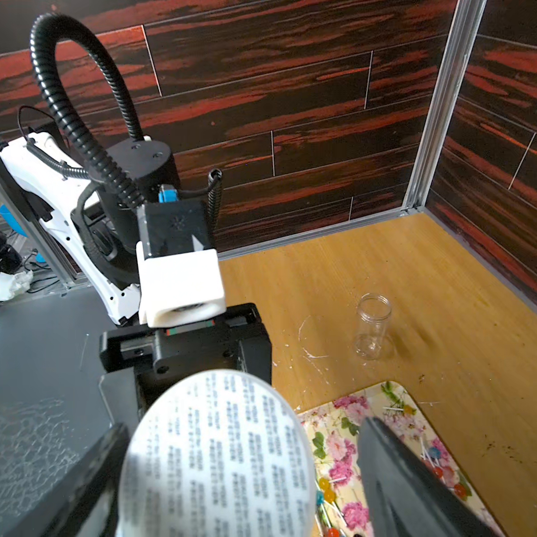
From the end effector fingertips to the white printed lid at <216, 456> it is 1.4 centimetres.
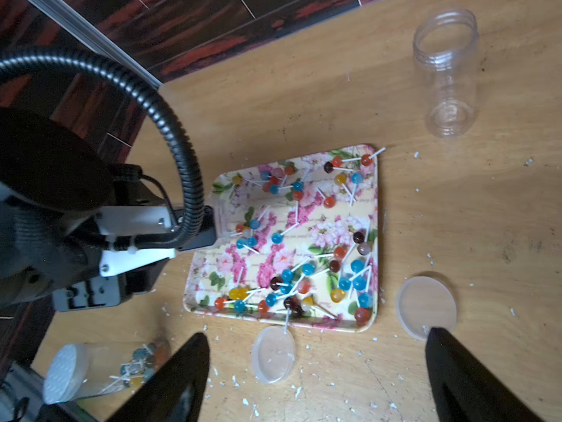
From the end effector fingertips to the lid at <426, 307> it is 19.9 centimetres.
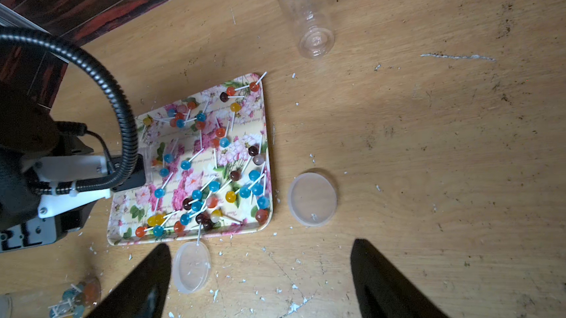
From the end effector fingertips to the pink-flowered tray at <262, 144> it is 21.1 centimetres.
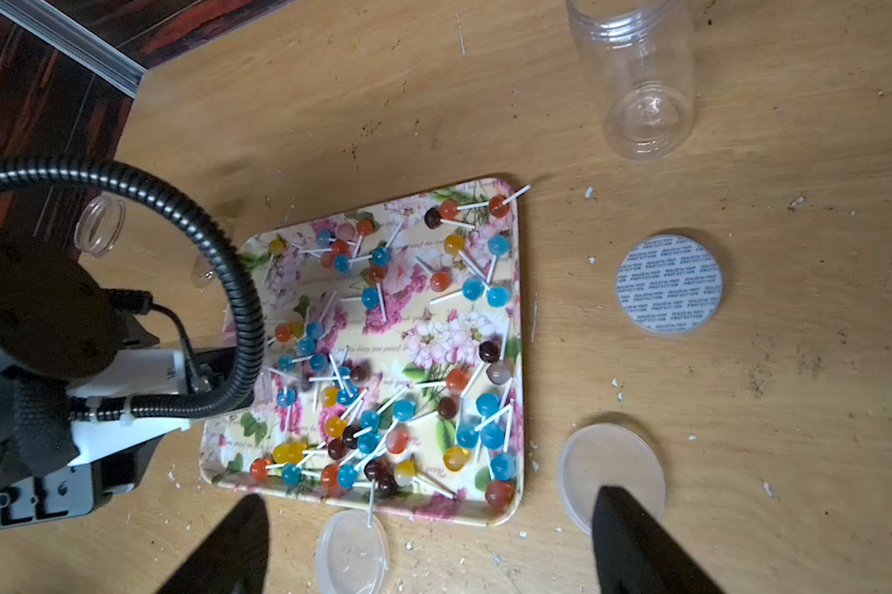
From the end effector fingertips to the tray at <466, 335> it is 21.8 centimetres.
